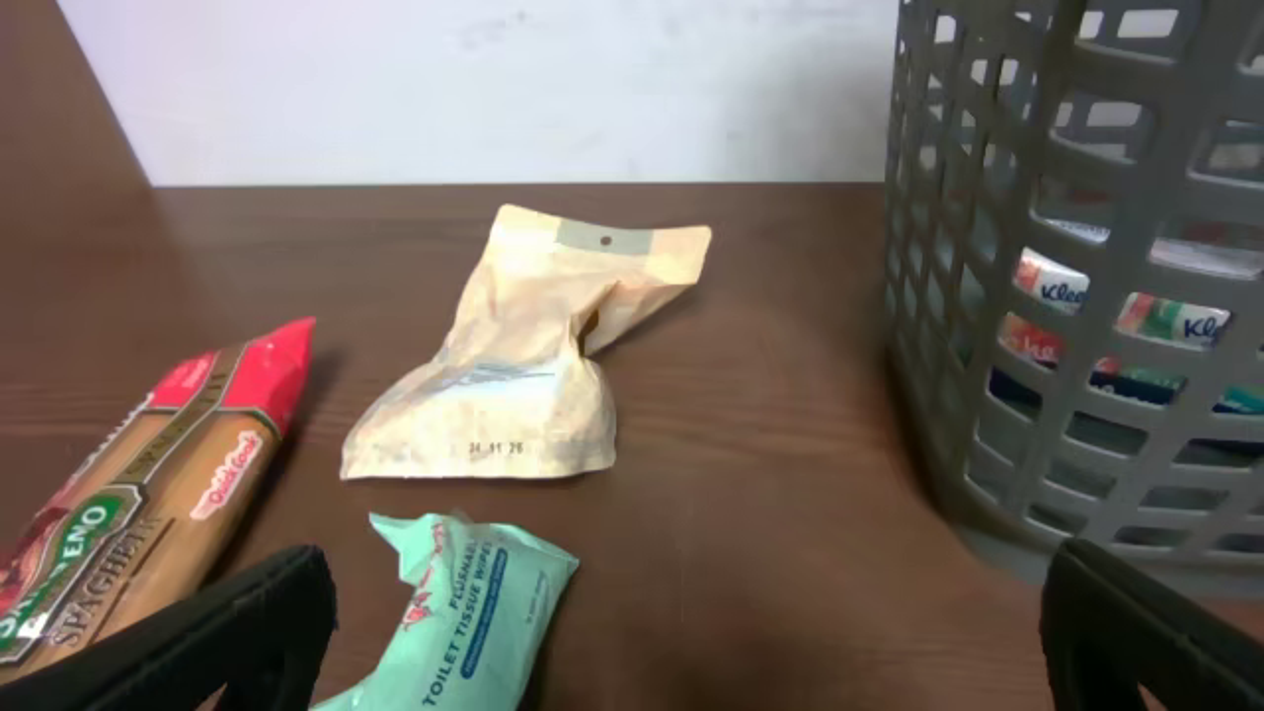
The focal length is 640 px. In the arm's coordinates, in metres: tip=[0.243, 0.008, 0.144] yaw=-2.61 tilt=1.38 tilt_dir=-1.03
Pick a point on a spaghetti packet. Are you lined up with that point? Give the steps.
Spaghetti packet: pixel (139, 514)
Spot straight below the gripper: below the picture
Offset right in the picture ≈ -0.210 m
Offset up in the picture ≈ 0.114 m
Picture right, in the arm's axes = (cos(yaw), sin(yaw)) = (cos(-2.61), sin(-2.61)) = (-0.862, -0.507)
Picture up, in the arm's axes = (-sin(yaw), cos(yaw)) = (0.507, -0.862)
Move = offset right · picture right + offset up · picture up = -0.210 · (-0.862, -0.507) + 0.114 · (0.507, -0.862) = (0.239, 0.008) m
Goal = tip + move = (0.243, 0.008) + (0.239, 0.008) = (0.482, 0.016) m
Length of the move = √(0.239² + 0.008²) = 0.239 m
Lined up (within 0.02 m)? 0.239 ≥ 0.02, so no
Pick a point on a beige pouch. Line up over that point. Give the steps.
Beige pouch: pixel (524, 356)
Spot straight below the gripper: below the picture
Offset right in the picture ≈ -0.063 m
Offset up in the picture ≈ 0.214 m
Picture right, in the arm's axes = (cos(yaw), sin(yaw)) = (cos(-2.61), sin(-2.61)) = (-0.862, -0.507)
Picture up, in the arm's axes = (-sin(yaw), cos(yaw)) = (0.507, -0.862)
Move = offset right · picture right + offset up · picture up = -0.063 · (-0.862, -0.507) + 0.214 · (0.507, -0.862) = (0.163, -0.153) m
Goal = tip + move = (0.243, 0.008) + (0.163, -0.153) = (0.406, -0.145) m
Length of the move = √(0.163² + (-0.153)²) = 0.224 m
Already lined up (within 0.02 m)? 0.224 ≥ 0.02, so no
